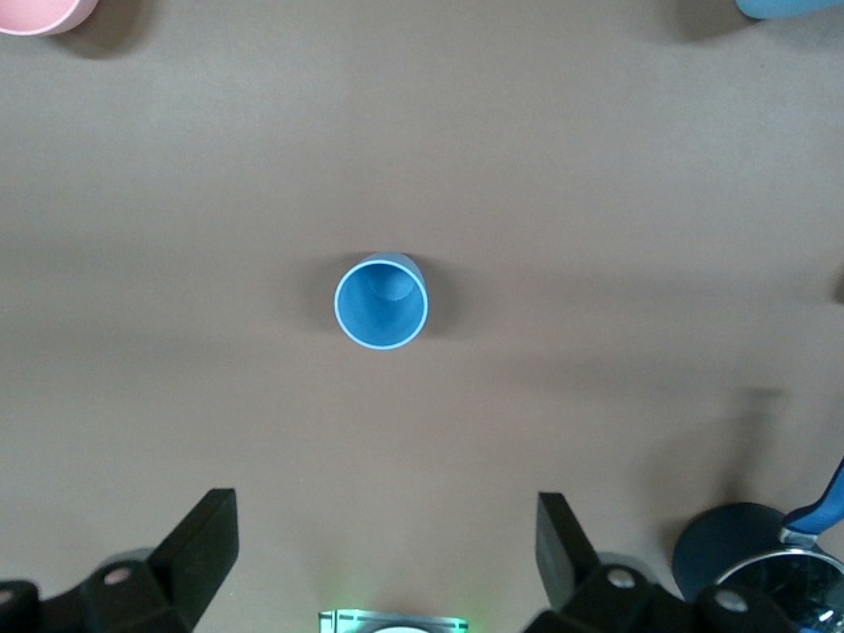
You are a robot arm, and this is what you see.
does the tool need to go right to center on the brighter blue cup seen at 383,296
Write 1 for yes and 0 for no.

0

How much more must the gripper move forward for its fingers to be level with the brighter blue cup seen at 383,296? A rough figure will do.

Approximately 37 cm.

